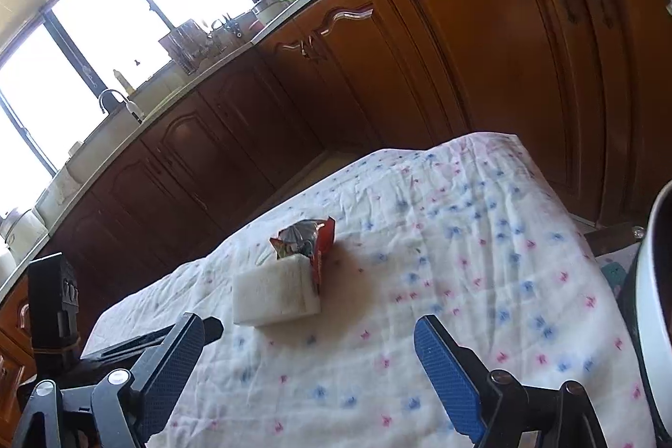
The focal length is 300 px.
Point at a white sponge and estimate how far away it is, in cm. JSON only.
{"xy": [273, 292], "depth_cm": 24.3}
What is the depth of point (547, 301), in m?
0.14
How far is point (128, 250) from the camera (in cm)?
135.6
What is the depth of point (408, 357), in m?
0.17
